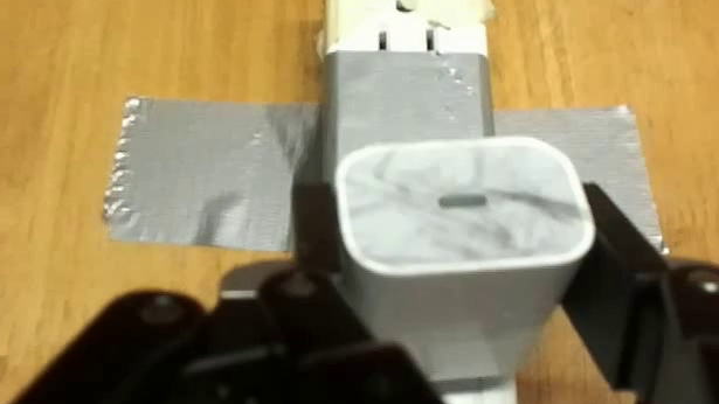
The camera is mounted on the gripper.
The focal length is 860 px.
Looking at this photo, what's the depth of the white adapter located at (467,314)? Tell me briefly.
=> About 0.16 m from the camera.
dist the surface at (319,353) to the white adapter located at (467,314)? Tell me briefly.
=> Approximately 0.06 m.
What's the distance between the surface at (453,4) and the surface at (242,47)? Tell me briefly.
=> Around 0.07 m, point to point.
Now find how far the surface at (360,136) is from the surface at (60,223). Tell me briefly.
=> Estimated: 0.09 m.
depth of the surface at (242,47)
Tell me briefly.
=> Looks like 0.28 m.
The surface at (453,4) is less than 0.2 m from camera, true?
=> Nope.
